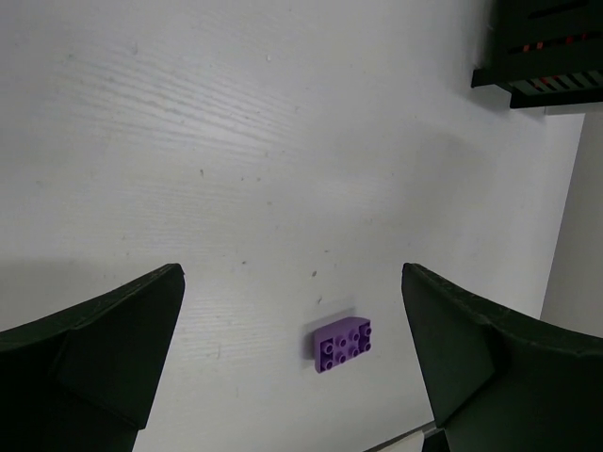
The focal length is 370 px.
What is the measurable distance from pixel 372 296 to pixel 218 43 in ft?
0.863

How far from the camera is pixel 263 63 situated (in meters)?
0.257

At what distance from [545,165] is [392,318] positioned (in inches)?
15.42

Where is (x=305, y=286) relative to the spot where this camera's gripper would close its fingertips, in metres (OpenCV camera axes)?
(0.007, 0.031, 0.167)

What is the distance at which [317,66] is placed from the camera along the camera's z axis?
0.936 feet

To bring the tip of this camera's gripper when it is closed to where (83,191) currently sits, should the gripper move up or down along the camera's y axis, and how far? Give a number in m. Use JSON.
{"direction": "up", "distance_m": 0.038}

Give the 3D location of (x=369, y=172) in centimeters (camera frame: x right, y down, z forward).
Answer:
(6.0, -5.4, 33.9)

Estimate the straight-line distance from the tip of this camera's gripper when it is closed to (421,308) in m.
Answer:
0.053

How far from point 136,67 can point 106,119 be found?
0.114 ft

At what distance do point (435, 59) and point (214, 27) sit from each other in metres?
0.238

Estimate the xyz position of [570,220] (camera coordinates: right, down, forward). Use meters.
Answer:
(0.508, -0.020, 0.696)

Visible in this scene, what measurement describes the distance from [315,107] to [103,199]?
16.8 centimetres

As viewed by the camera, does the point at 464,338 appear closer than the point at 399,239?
Yes

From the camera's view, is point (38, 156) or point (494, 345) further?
point (38, 156)

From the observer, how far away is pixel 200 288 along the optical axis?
258 millimetres

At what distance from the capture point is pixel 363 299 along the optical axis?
365 mm

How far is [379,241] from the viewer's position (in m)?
0.365

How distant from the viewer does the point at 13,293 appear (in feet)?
0.636

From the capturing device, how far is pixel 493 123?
45.8cm

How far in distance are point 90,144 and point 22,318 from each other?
0.102 meters

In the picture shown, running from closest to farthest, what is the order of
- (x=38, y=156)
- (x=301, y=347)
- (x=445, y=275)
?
(x=38, y=156)
(x=301, y=347)
(x=445, y=275)

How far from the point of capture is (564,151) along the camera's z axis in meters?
0.616

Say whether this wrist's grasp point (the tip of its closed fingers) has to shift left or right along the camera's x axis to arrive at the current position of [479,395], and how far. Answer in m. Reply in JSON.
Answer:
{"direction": "right", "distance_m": 0.046}

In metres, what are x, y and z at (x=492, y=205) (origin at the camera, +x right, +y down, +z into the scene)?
(0.253, -0.034, 0.492)

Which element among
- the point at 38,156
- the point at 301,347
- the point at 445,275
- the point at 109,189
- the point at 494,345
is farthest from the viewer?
the point at 445,275

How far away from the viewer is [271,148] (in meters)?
0.273
